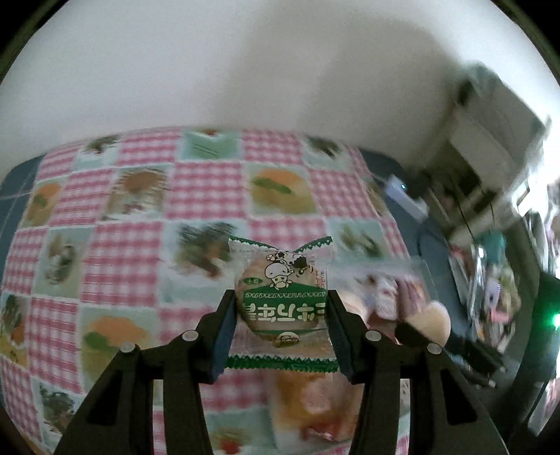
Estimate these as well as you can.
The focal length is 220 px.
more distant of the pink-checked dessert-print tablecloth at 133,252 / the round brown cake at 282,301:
the pink-checked dessert-print tablecloth
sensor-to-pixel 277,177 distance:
37.0 centimeters
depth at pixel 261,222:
31.6 centimeters
